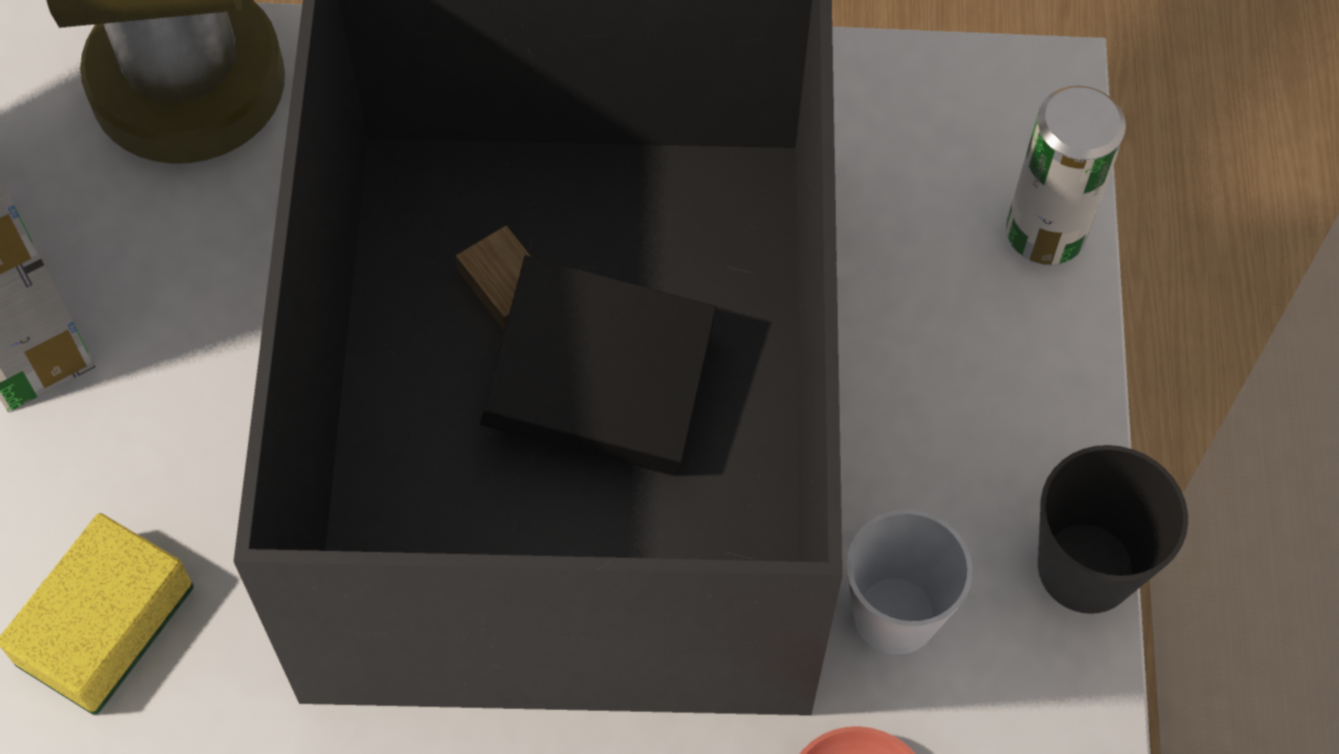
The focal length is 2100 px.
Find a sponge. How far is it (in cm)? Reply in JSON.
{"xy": [97, 613], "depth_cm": 121.1}
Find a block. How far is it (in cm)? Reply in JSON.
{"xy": [493, 271], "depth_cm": 133.7}
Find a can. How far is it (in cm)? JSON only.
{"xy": [1064, 174], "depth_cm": 127.1}
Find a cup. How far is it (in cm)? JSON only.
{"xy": [1107, 526], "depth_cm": 127.7}
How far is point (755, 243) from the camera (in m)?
1.372
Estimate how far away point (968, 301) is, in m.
1.357
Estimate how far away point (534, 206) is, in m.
1.383
